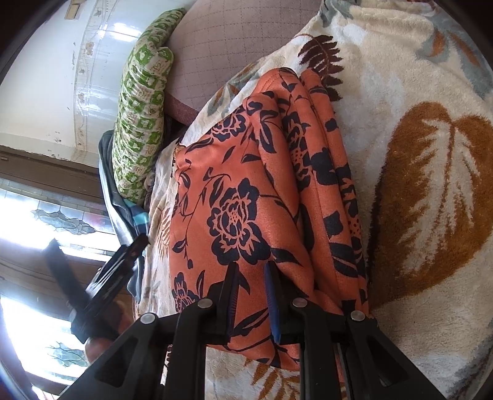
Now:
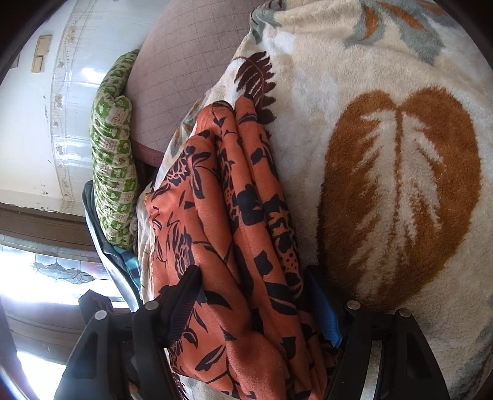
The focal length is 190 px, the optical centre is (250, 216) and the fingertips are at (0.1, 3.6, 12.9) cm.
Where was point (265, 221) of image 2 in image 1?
[338, 185]
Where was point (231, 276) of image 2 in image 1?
[298, 233]
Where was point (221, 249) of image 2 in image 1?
[291, 206]
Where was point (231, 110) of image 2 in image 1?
[298, 79]
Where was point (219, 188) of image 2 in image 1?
[287, 147]
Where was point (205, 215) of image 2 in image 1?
[276, 170]
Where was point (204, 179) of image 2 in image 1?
[275, 135]
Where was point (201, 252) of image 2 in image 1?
[271, 206]
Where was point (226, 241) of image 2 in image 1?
[295, 198]
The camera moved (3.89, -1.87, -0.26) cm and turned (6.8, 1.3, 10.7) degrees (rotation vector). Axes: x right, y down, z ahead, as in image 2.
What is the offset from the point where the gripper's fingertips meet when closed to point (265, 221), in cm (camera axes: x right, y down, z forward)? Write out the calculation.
Same point in image 1: (338, 185)
Lens distortion: too large to triangulate
Depth by eye ~ 11.1 cm
Right of the camera = (x - centre x) * depth / focal length = (265 - 250) * 11.1 / 190 = 0.9 cm
Down from the camera = (y - centre y) * depth / focal length = (221 - 216) * 11.1 / 190 = 0.3 cm
Offset = (right, down, depth) - fingertips = (0.9, 0.3, 11.1) - (0.1, 3.6, 12.9) = (0.8, -3.3, -1.8) cm
Would closing now pinch that exact spot? no
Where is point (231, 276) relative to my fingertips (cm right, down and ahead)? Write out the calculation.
Same point in image 1: (298, 233)
Lens distortion: small
Without the rotation = (298, 233) rotated by (-6.8, -1.3, -10.7) degrees = (299, 247)
Disparity in x = 299 - 231 = 68 px
Pixels from centre = 299 - 250 = 49 px
Depth = (focal length * move right - pixels from centre * move ahead) / disparity = (190 * 3.89 - 49 * (-0.26)) / 68 = (739.1 - (-12.74)) / 68 = 751.84 / 68 = 11.1 cm
Right of the camera = (x - centre x) * depth / focal length = (231 - 250) * 11.1 / 190 = -1.1 cm
Down from the camera = (y - centre y) * depth / focal length = (276 - 216) * 11.1 / 190 = 3.5 cm
Offset = (right, down, depth) - fingertips = (-1.1, 3.5, 11.1) - (0.1, 3.6, 12.9) = (-1.2, -0.1, -1.8) cm
Would closing now pinch that exact spot? yes
